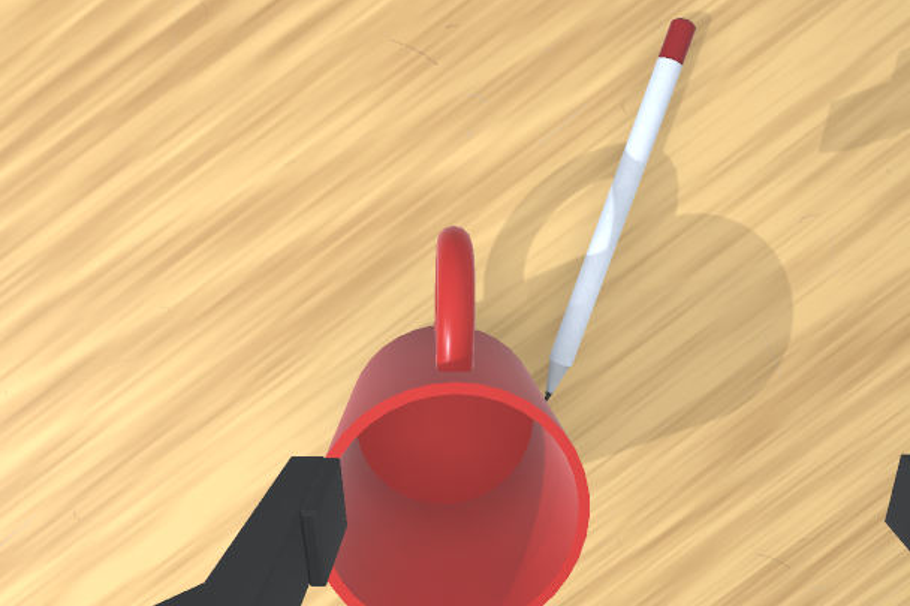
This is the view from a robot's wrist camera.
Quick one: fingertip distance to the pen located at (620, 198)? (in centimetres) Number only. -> 14.5
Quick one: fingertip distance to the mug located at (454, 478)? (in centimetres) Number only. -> 14.8
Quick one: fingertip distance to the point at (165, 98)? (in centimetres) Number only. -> 19.7
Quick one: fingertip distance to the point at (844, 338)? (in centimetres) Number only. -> 19.3
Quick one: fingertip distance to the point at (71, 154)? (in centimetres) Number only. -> 21.0
